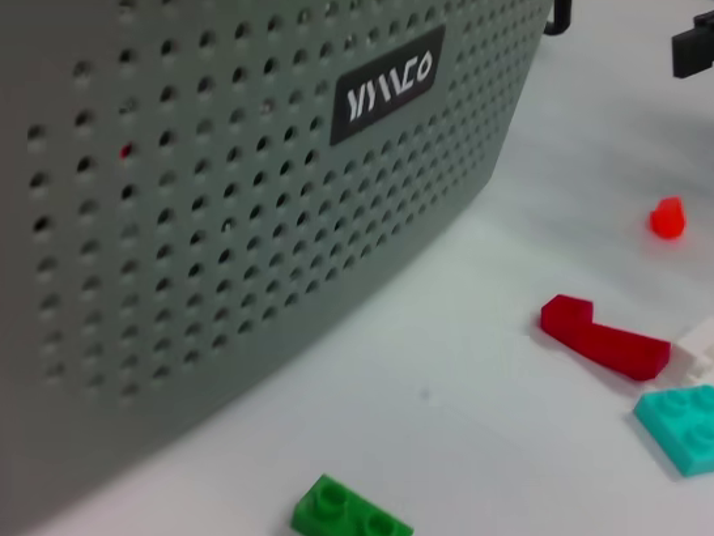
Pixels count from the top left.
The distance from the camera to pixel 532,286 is 352 mm.
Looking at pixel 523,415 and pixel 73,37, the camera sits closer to pixel 73,37.
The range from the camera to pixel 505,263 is 363 mm.
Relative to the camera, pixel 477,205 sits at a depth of 402 mm.
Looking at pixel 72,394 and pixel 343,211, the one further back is pixel 343,211.
